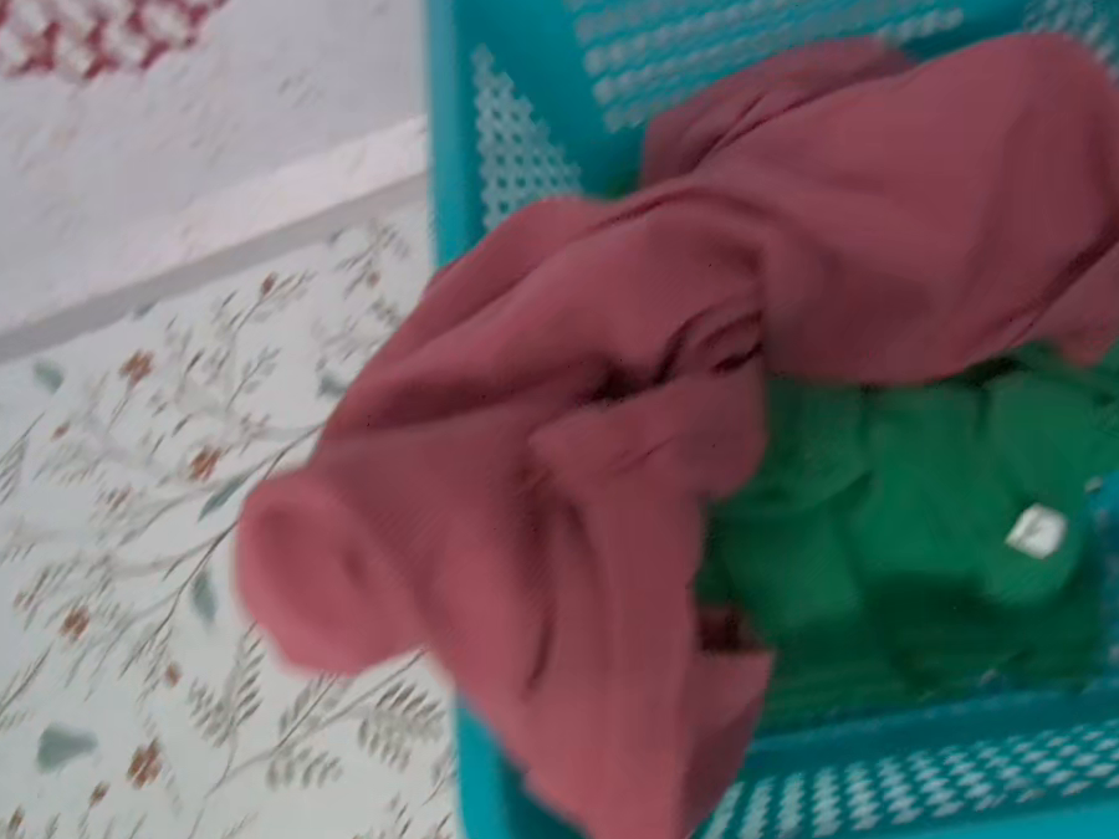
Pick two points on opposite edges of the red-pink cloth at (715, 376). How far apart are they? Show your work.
Physical span ≈ 25.0 cm
Edge pixels: (459, 688), (992, 41)
Span in pixels = √((992 − 459)² + (688 − 41)²) = 838 px
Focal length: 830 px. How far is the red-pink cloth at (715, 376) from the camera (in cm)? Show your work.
Distance from the camera = focal length × physical span ÷ span in pixels = 830 × 25.0 ÷ 838 = 24.8 cm
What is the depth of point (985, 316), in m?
0.278
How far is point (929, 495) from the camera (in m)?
0.283
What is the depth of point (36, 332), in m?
0.461
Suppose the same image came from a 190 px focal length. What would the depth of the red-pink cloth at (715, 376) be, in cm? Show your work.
Distance from the camera = focal length × physical span ÷ span in pixels = 190 × 25.0 ÷ 838 = 5.7 cm
